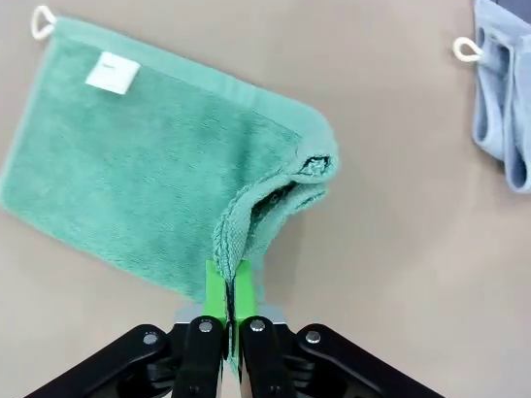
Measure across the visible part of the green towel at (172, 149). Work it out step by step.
Physical span ≈ 17.9 cm
Edges: (126, 270), (205, 66)
Apparent span = √((205 − 126)² + (270 − 66)²) = 219 px
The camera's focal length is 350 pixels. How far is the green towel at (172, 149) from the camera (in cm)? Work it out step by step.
Depth = focal length × physical span ÷ apparent span = 350 × 17.9 ÷ 219 = 28.6 cm
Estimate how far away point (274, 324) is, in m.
0.111
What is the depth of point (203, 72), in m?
0.262
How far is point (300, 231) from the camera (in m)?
0.279
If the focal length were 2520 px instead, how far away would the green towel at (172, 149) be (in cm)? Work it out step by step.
Depth = focal length × physical span ÷ apparent span = 2520 × 17.9 ÷ 219 = 206.0 cm
